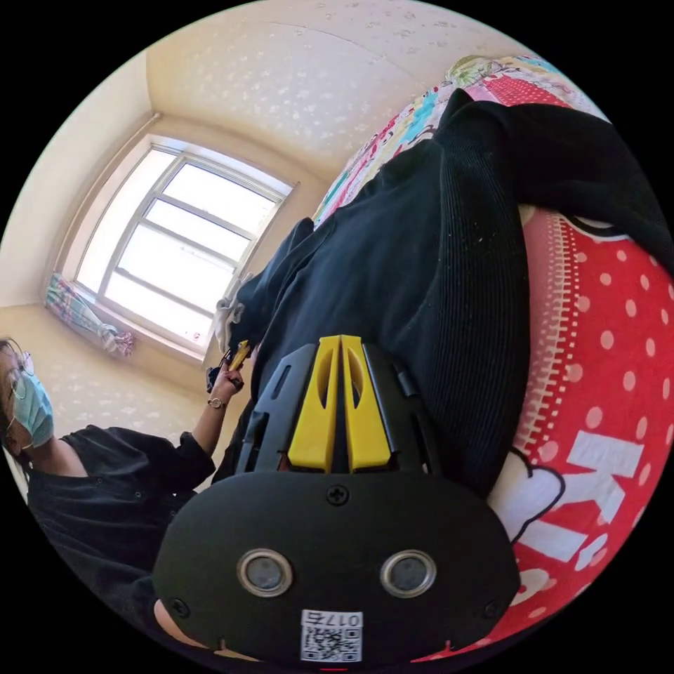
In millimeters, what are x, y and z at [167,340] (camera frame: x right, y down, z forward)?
(-1745, -42, 1573)

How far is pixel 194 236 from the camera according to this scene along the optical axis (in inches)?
60.93

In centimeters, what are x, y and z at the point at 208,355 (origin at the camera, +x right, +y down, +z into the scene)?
(-131.6, 11.5, 175.1)

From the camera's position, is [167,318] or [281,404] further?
[167,318]

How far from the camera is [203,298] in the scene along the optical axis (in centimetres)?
173.7

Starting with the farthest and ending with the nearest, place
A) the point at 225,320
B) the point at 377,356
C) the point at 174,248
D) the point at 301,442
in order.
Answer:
1. the point at 174,248
2. the point at 225,320
3. the point at 377,356
4. the point at 301,442

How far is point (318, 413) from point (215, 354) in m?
2.101

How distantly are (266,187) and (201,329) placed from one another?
5.574ft

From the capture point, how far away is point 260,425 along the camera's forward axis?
7.0 cm

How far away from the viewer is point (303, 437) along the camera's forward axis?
65 mm

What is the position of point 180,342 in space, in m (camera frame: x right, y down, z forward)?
(-1.627, -0.014, 1.664)

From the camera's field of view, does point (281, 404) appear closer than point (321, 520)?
No

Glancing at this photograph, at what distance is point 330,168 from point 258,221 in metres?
0.952

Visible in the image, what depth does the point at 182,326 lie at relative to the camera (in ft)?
5.532

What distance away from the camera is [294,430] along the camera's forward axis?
2.69 inches

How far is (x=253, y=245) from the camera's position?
1743mm

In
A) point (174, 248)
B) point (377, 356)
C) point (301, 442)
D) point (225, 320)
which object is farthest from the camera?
point (174, 248)

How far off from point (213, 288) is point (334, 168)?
1.742 metres

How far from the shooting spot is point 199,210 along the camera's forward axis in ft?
4.891

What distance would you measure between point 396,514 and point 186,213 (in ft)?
8.475

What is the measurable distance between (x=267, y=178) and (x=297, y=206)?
1.575 ft

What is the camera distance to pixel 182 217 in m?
1.440
